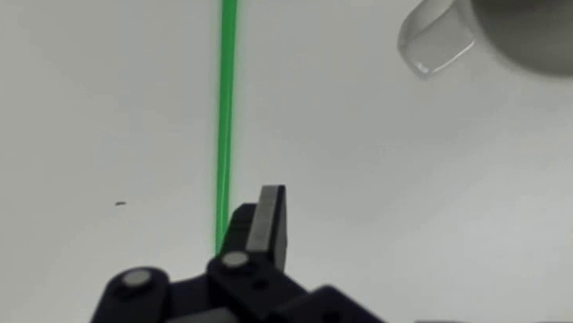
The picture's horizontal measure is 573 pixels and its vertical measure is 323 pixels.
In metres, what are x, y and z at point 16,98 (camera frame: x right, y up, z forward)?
(-0.163, 0.038, 0.337)

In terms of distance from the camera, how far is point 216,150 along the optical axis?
33.8cm

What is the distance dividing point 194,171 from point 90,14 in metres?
0.110

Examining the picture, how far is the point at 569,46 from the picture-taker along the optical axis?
0.213 m

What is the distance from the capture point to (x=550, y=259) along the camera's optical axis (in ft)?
1.138

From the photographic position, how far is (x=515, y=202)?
33.1cm

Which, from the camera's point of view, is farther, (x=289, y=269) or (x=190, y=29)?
(x=289, y=269)

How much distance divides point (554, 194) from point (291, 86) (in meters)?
0.176

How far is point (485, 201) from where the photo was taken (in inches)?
13.11

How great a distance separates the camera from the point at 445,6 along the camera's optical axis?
9.72 inches

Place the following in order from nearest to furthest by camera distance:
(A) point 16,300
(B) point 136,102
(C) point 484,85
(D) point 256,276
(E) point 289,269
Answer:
(D) point 256,276 → (C) point 484,85 → (B) point 136,102 → (E) point 289,269 → (A) point 16,300

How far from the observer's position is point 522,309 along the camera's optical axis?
0.367 meters

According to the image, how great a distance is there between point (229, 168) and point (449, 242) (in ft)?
0.494

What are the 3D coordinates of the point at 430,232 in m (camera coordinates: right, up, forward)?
(0.095, -0.046, 0.348)

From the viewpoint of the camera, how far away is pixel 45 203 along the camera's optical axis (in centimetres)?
37.0

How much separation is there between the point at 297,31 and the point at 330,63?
26mm

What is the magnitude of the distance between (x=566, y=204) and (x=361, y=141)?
135mm

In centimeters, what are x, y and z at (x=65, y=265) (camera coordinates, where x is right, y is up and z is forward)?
(-15.3, -7.2, 39.2)

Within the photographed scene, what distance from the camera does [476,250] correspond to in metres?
0.350

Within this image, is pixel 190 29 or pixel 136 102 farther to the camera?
pixel 136 102

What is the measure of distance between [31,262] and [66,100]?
0.131m

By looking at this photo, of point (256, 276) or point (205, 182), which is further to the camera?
point (205, 182)

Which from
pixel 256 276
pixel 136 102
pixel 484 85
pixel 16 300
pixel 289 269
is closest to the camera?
pixel 256 276
